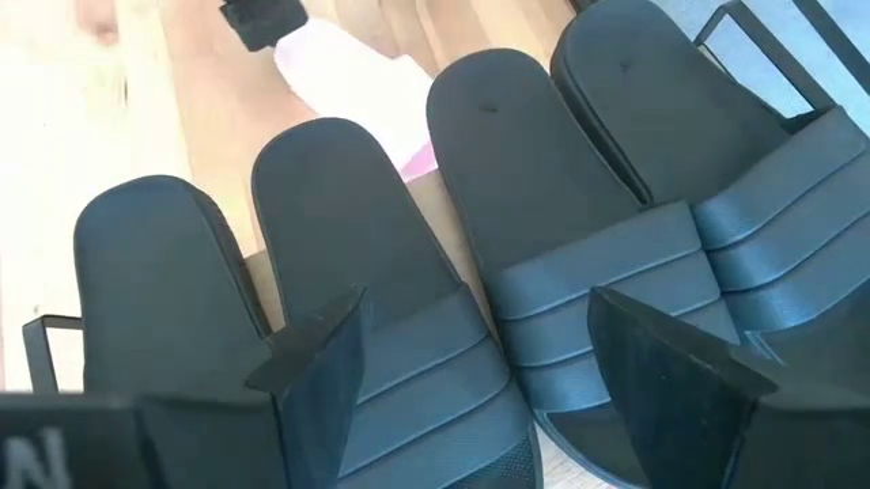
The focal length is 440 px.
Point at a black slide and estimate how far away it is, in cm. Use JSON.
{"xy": [526, 185], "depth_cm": 22.2}
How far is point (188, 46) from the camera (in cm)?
47.1
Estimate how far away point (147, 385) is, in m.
0.198
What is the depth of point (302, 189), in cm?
22.2
